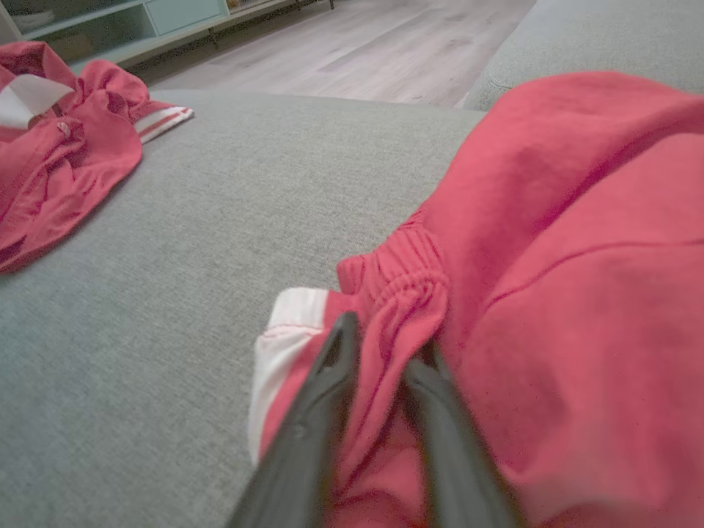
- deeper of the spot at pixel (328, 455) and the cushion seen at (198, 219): The cushion seen at (198, 219).
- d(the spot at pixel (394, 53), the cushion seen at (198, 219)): 1.789 meters.
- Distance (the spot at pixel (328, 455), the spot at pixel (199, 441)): 0.067 meters.
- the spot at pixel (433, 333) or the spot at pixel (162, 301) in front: The spot at pixel (433, 333).
